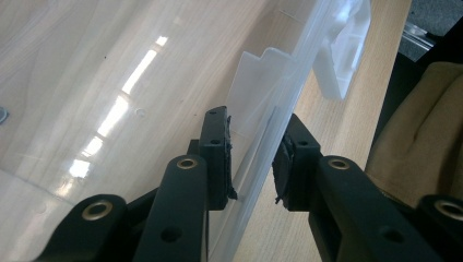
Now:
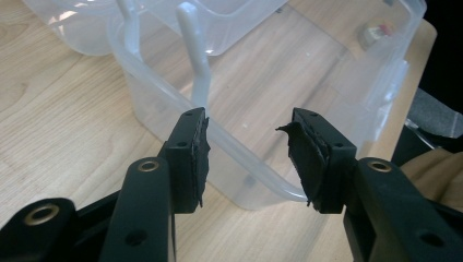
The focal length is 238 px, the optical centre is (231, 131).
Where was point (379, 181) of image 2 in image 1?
on the gripper
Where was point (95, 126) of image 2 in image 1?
out of view
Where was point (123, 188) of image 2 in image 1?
on the gripper
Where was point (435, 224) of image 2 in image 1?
on the gripper
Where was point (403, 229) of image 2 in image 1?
on the gripper
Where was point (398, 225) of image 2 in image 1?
on the gripper
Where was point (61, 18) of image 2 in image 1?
out of view
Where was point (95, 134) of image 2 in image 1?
out of view
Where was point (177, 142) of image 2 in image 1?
on the gripper
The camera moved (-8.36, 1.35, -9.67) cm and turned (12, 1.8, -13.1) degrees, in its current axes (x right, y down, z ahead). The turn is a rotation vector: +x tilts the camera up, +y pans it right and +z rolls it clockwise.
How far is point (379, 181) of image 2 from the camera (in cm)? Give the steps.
Same point in image 1: it moves with the camera, so can't triangulate
Depth ≈ 6.6 cm
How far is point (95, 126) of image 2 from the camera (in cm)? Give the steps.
Same point in image 1: out of view, so can't triangulate
Depth ≈ 22.6 cm
